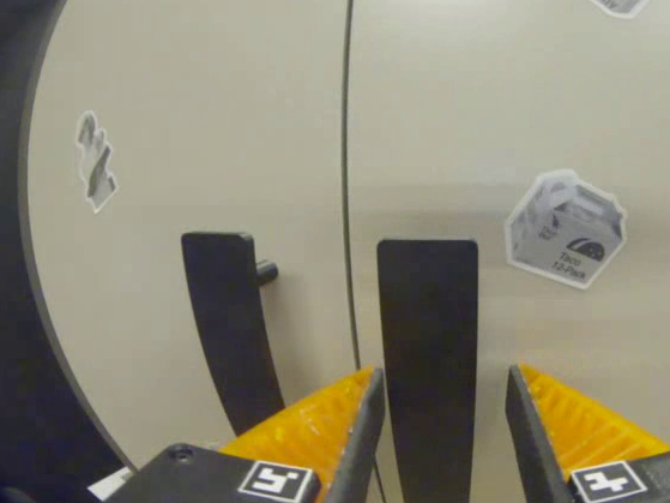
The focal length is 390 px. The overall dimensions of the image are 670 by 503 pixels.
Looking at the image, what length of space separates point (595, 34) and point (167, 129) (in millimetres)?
212

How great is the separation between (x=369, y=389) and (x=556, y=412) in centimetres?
6.5

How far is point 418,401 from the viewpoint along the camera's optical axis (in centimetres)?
14.1

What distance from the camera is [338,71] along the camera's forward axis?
147mm

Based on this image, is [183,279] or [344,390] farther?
[183,279]

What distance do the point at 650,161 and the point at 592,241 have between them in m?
0.05

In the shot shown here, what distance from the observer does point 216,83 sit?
16.9 centimetres

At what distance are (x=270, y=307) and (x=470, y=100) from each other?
0.14m

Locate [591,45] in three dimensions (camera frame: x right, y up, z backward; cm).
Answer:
(9.8, 9.6, -10.8)

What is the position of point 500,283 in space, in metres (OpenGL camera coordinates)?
(0.065, -0.016, -0.142)

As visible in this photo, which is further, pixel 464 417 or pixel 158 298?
pixel 158 298

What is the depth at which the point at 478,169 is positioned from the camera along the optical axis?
0.445ft

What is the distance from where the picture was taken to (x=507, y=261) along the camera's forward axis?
139 millimetres

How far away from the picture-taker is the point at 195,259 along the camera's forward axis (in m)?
0.14

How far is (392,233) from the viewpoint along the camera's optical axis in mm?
153

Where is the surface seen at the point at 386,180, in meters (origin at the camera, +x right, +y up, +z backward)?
(0.020, 0.032, -0.149)

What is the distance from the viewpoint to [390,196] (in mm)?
150

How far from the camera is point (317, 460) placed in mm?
86

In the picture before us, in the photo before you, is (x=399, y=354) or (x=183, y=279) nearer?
(x=399, y=354)

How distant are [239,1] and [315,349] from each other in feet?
0.66
